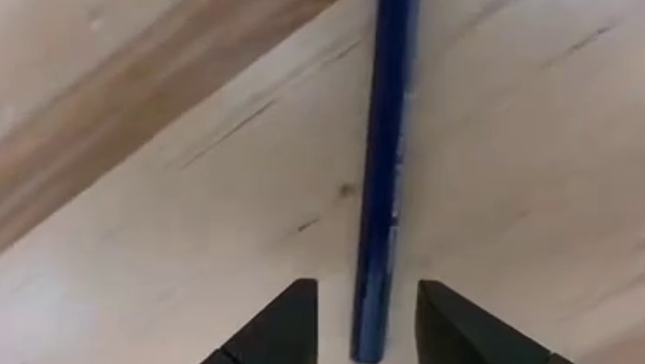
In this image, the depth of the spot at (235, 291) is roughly 4.7 in.
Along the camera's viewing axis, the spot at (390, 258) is 4.4 in out.
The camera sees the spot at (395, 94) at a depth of 4.1 in.
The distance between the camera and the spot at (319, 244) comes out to 4.5 in.
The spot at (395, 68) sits 4.0 in from the camera.
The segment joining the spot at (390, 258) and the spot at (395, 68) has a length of 1.5 in.
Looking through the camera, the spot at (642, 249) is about 4.3 in away.
